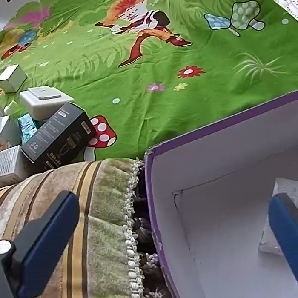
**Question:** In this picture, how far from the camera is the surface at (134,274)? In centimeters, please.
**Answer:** The depth is 16.7 centimeters.

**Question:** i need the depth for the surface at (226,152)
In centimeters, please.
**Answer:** That's 30.6 centimeters.

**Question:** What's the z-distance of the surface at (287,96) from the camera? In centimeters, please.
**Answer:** Somewhere near 25.8 centimeters.

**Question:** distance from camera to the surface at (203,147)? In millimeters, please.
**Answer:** 287 millimeters, roughly.

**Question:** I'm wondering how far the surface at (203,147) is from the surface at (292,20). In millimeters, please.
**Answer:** I get 231 millimeters.

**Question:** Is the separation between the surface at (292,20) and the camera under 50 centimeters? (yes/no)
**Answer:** yes

